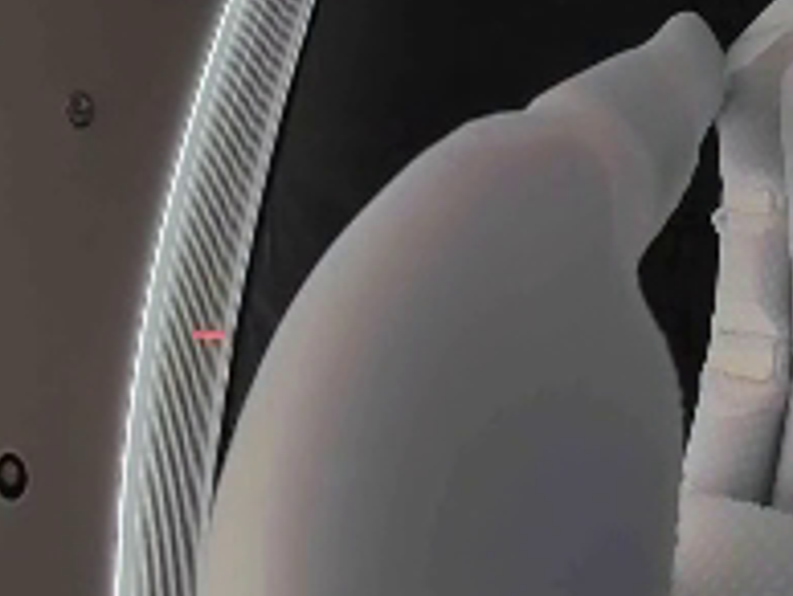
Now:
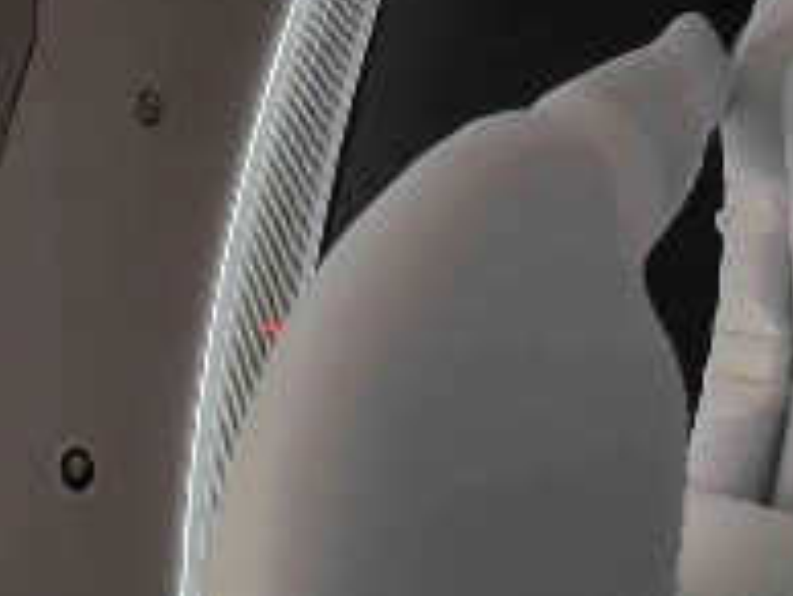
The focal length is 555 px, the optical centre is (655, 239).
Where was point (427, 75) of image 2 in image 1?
[357, 83]
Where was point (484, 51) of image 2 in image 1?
[413, 60]
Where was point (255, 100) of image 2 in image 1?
[187, 104]
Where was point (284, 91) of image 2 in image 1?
[214, 98]
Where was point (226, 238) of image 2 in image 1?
[157, 244]
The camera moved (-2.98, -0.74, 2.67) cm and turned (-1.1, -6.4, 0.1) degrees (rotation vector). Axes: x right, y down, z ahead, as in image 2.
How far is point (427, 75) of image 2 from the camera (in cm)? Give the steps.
Match in image 1: (357, 83)
Lens distortion: too large to triangulate
Estimated depth ≈ 115.9 cm
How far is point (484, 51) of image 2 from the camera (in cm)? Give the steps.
Match in image 1: (413, 60)
Lens distortion: too large to triangulate
Estimated depth ≈ 104.2 cm
